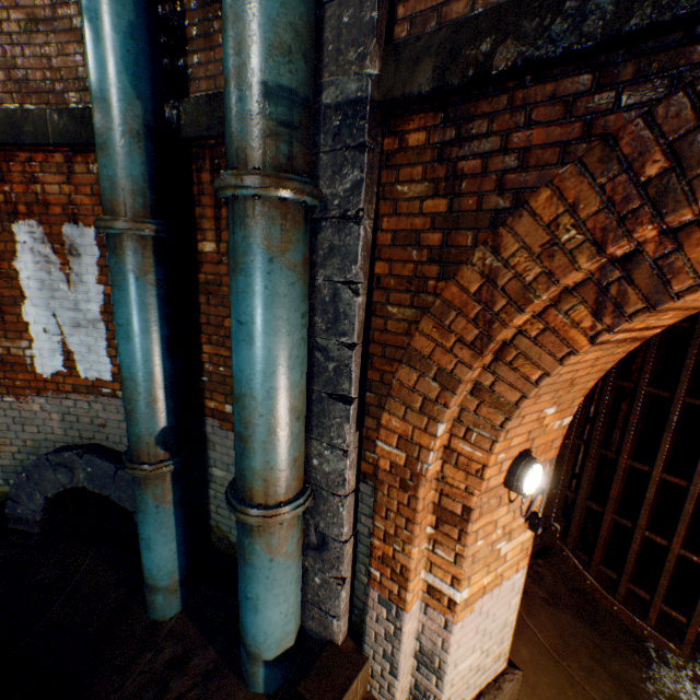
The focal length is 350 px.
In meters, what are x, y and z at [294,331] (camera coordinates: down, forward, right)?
(-0.12, 2.26, -0.36)

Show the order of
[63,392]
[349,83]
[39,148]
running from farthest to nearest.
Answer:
[63,392] → [39,148] → [349,83]

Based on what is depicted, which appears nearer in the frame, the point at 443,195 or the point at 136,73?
the point at 443,195

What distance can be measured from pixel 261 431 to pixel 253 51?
2156 millimetres

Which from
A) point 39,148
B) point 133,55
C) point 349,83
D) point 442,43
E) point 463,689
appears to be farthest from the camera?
point 39,148

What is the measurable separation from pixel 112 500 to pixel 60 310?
2151 mm

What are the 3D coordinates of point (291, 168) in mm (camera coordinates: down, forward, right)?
(-1036, 2004, -335)

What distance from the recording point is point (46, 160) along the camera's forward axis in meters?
3.28

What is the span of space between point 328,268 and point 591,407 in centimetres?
439

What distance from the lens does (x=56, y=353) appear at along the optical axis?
12.3 feet

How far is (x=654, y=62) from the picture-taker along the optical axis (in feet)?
4.40

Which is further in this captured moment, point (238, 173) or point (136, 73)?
point (136, 73)

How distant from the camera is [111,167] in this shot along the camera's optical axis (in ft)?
8.13

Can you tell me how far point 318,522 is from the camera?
9.05ft

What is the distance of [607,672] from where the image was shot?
138 inches

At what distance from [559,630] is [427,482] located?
126 inches

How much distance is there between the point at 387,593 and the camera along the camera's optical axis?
257cm

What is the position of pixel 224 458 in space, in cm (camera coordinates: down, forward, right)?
(108, 348, -124)

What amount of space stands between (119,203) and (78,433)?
2850 mm

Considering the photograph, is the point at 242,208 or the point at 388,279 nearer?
the point at 242,208

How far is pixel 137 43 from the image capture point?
236cm

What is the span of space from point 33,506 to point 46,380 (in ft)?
5.09

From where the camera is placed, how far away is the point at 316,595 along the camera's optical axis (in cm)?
293
